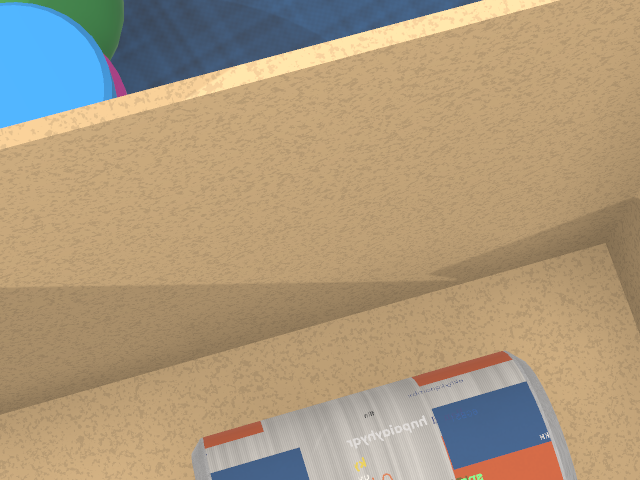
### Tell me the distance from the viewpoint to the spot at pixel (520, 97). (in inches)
13.6 inches

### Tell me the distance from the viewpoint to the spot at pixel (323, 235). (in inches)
15.9 inches

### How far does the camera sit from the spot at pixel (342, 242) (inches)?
16.4 inches

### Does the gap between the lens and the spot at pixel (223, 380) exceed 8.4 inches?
Yep

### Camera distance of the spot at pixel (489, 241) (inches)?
18.2 inches

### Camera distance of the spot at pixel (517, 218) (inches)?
17.6 inches

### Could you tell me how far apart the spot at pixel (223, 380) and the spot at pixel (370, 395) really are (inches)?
3.0 inches

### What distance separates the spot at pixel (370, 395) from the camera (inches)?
17.2 inches

